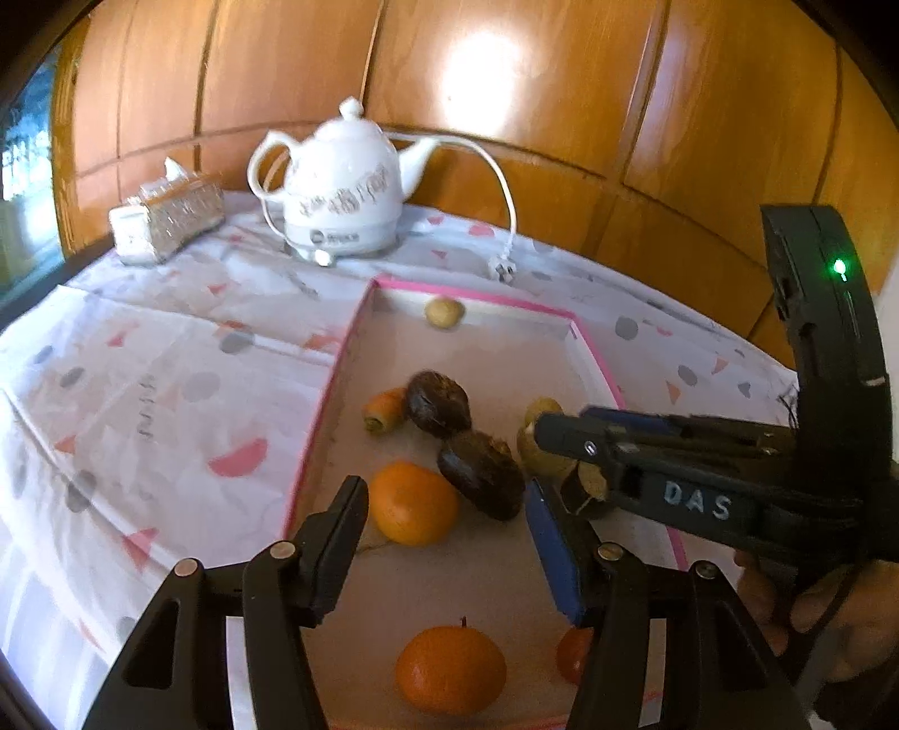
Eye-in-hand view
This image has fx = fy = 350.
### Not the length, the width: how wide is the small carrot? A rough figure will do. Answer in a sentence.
For the small carrot, the width is 2 centimetres.

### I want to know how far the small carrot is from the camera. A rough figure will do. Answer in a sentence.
The picture puts the small carrot at a depth of 19 centimetres.

